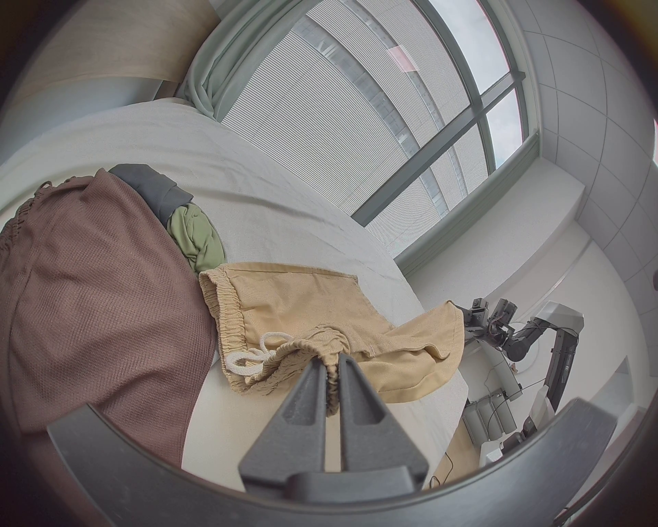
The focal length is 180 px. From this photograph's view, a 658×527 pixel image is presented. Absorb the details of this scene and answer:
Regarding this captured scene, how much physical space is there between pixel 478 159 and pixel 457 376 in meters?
2.04

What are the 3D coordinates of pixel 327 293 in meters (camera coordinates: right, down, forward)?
(-0.004, 0.070, 0.425)

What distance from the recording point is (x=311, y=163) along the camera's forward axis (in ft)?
3.83

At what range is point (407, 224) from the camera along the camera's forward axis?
1.77 m

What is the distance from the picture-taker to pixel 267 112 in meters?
0.83

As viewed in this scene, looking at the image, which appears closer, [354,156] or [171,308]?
[171,308]

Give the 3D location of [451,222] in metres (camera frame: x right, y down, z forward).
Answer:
(1.340, -0.457, 1.683)

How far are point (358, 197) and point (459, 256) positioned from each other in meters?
1.46

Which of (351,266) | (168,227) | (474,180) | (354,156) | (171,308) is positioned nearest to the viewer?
(171,308)

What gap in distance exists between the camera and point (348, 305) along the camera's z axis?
45.7 cm

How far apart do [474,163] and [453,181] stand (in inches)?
13.86

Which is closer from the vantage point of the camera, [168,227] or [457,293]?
[168,227]

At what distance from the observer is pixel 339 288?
48.8cm

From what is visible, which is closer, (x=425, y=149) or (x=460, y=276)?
(x=425, y=149)

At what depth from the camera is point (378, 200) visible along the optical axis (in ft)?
4.89

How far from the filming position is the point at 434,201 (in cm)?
163.6

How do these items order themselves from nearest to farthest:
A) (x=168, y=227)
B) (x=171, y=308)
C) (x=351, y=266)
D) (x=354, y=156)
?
(x=171, y=308)
(x=168, y=227)
(x=351, y=266)
(x=354, y=156)

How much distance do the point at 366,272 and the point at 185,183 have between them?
0.68 metres

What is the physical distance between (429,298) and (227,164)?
2.33 meters

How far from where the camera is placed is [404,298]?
3.122ft

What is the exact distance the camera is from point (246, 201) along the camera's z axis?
42.9 centimetres

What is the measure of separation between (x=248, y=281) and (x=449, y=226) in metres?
2.12

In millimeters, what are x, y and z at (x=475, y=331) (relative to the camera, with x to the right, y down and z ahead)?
(386, 177, 368)
